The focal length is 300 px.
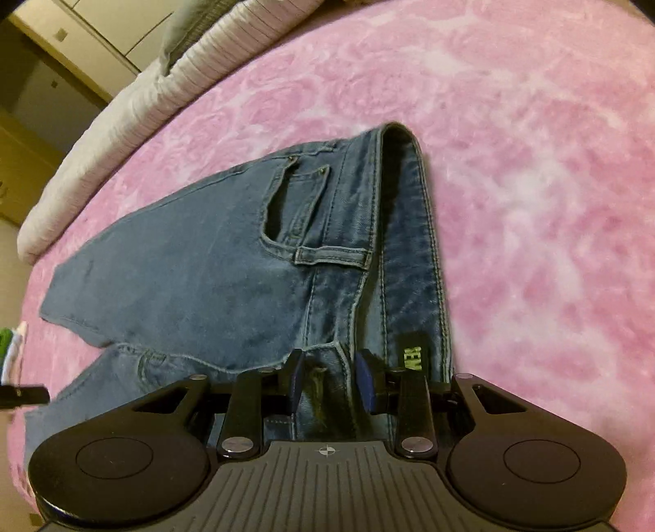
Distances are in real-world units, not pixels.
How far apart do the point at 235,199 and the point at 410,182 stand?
0.157m

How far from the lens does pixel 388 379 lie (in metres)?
0.097

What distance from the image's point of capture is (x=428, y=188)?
0.181 metres

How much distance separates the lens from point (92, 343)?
0.311m

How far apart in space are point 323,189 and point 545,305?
0.529 ft

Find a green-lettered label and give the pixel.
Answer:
[412, 359]

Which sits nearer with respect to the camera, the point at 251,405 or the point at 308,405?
the point at 251,405

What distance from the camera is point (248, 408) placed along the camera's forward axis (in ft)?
0.238

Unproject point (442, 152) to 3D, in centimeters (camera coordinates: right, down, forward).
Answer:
(8.2, -9.4, 18.9)

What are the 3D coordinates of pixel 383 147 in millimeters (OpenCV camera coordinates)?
(41, -99, 200)

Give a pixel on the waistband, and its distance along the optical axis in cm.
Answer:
(409, 228), 17.6 cm

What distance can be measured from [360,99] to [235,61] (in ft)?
1.164

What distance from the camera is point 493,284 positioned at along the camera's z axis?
14.5cm

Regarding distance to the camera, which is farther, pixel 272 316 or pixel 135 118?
pixel 135 118

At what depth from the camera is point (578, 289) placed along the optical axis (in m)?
0.120

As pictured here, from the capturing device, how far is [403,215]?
18.1cm

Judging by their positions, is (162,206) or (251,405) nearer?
(251,405)

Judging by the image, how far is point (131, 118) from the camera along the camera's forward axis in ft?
1.543

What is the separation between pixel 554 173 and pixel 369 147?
130mm
